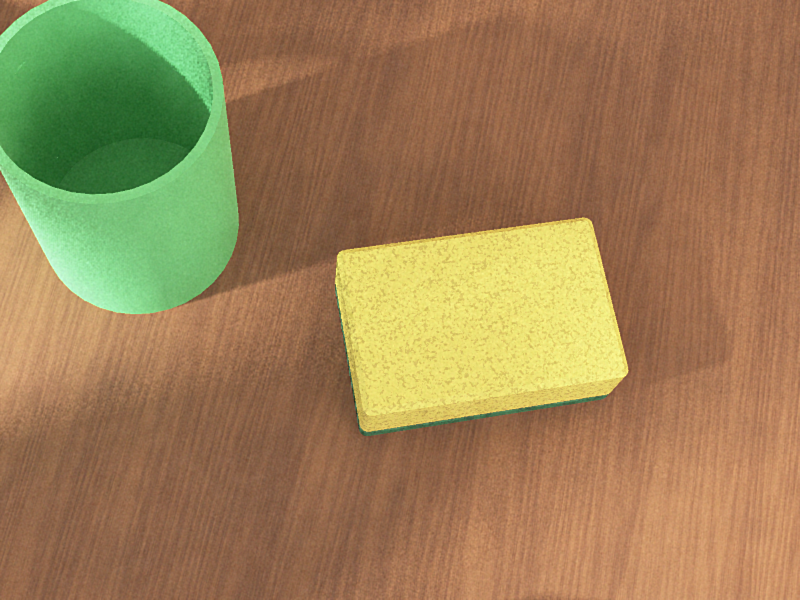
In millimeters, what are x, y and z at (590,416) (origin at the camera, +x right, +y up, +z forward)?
(69, -42, 436)

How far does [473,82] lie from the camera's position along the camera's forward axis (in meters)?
0.479

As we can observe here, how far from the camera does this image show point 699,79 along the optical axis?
48.7cm

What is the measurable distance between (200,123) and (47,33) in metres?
0.066

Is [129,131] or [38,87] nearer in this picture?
[38,87]

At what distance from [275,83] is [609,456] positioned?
0.629 ft

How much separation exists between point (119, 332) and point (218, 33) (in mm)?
129

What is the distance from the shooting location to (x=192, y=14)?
479 mm

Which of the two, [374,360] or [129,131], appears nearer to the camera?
[374,360]

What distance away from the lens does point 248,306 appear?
440mm

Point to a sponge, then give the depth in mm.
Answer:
(477,325), 410 mm

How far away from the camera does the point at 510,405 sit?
1.378ft

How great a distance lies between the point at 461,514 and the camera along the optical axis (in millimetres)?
420

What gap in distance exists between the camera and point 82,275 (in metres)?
0.406

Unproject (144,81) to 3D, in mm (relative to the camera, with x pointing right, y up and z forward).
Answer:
(-88, 75, 415)

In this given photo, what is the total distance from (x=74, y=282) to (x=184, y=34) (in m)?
0.102

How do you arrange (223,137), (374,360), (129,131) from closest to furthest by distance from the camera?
1. (223,137)
2. (374,360)
3. (129,131)

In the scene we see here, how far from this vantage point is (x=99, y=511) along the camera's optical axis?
0.411m
